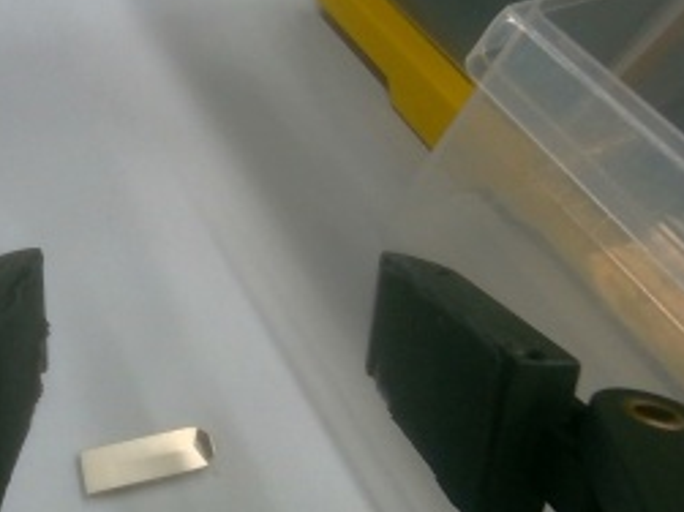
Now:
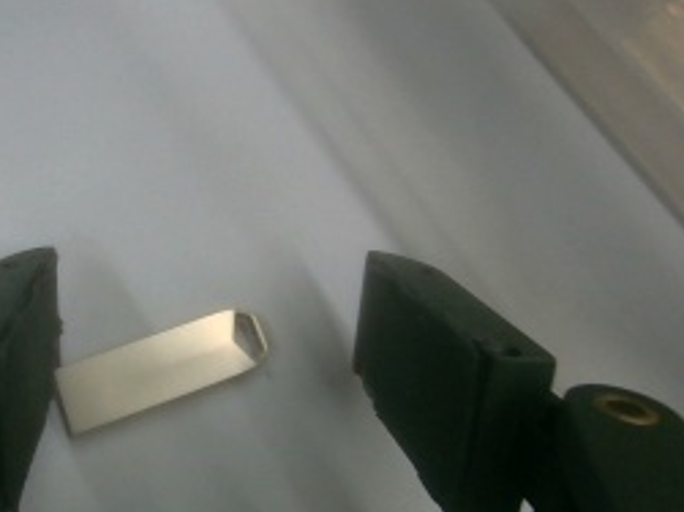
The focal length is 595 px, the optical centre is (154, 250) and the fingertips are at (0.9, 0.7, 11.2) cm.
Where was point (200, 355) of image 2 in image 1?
[172, 453]
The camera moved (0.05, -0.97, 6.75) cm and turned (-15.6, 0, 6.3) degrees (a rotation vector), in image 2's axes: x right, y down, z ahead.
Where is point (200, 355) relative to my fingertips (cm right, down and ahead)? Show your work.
Same point in image 1: (172, 453)
Lens distortion: small
Corrected for the turn = (172, 453) rotated by (15.6, 0, -6.3) degrees = (183, 281)
Parallax in y = 281 − 355 = -74 px
Pixels from centre = 281 − 250 = 31 px
Depth = (focal length × move down − pixels from centre × move ahead) / parallax = (595 × (-0.97) − 31 × 6.75) / (-74) = (-577.15 − 209.25) / (-74) = -786.4 / (-74) = 10.6 cm
Right of the camera = (x − centre x) × depth / focal length = (200 − 154) × 10.6 / 595 = 0.8 cm
Down from the camera = (y − centre y) × depth / focal length = (355 − 250) × 10.6 / 595 = 1.9 cm
From the fingertips = (right, down, depth) − fingertips = (0.8, 1.9, 10.6) − (0.9, 0.7, 11.2) = (-0.1, 1.2, -0.6) cm
Is that point where the fingertips would close? yes
